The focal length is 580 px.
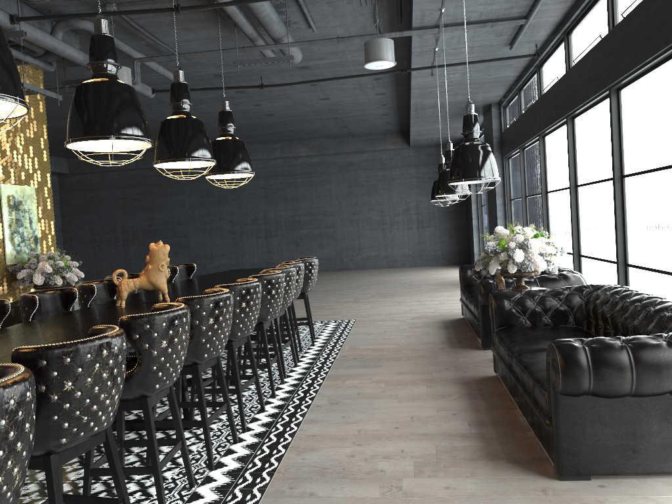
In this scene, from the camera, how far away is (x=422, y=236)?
1870cm

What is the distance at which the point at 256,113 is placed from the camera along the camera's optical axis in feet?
46.7

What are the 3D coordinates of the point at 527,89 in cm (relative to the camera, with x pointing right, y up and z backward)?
(324, 265, -985)

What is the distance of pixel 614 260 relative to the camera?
240 inches

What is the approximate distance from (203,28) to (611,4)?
5184 millimetres

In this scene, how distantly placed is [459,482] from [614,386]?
993 millimetres

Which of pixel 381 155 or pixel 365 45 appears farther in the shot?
pixel 381 155

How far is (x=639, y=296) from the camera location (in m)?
4.27

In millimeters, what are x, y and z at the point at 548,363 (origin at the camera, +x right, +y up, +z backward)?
(1210, -665, -3305)

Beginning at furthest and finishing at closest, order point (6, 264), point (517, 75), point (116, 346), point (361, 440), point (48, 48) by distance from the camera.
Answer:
1. point (517, 75)
2. point (6, 264)
3. point (48, 48)
4. point (361, 440)
5. point (116, 346)

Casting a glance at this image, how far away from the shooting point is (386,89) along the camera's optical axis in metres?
12.5

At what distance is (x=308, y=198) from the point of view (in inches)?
752

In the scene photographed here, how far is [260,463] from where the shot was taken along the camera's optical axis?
3.69m

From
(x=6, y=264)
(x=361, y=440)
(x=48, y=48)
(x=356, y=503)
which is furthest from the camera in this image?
(x=6, y=264)

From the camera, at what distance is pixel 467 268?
8506mm

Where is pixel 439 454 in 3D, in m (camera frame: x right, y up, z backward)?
(0.65, -1.31, -3.67)

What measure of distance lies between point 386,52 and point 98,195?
52.6 ft

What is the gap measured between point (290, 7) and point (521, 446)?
19.9 ft

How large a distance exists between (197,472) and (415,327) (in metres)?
4.89

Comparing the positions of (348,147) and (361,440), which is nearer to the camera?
(361,440)

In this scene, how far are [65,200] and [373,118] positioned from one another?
37.4 feet

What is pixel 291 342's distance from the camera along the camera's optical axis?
616 centimetres

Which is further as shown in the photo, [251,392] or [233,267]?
[233,267]
